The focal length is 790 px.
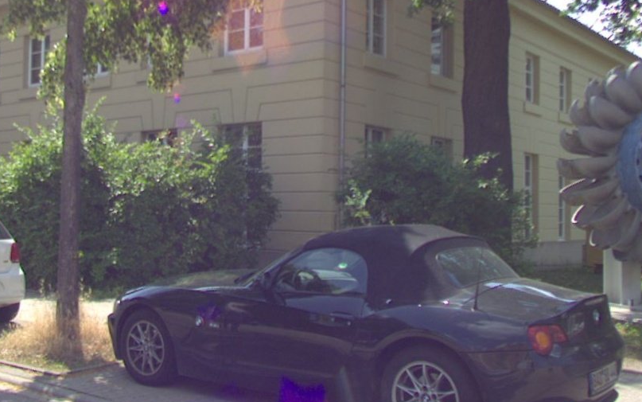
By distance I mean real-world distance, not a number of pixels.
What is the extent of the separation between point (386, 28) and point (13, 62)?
11.3 m

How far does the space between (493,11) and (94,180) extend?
931 cm

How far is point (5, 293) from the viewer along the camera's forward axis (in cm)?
878

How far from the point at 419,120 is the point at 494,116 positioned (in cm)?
286

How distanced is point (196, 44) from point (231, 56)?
9106 millimetres

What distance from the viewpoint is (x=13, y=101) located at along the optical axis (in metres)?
22.9

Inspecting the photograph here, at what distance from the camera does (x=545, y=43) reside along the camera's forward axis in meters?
27.8

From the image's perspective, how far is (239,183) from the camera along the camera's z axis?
1464 centimetres

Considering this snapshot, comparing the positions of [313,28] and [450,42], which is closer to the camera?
[313,28]

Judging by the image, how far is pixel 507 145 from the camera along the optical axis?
1784 centimetres

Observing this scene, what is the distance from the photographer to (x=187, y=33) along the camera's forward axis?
9002 millimetres

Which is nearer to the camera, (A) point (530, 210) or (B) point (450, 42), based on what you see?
(A) point (530, 210)

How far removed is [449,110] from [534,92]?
680 centimetres

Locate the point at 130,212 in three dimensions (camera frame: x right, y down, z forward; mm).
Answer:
(-3219, 200, 13103)

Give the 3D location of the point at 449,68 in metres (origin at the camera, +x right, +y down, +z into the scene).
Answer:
(3.34, -3.43, 22.01)

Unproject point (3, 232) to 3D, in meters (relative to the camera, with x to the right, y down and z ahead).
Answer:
(-3.75, 0.38, 8.96)

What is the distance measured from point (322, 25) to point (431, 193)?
523cm

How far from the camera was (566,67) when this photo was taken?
29.6 m

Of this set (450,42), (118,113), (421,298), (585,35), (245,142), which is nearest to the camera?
(421,298)

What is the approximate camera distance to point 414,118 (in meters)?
20.1

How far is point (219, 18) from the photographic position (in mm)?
8667

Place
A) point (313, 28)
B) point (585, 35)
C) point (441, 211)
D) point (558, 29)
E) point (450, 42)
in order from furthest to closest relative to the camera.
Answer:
point (585, 35) > point (558, 29) > point (450, 42) > point (313, 28) > point (441, 211)

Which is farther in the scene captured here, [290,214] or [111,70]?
[290,214]
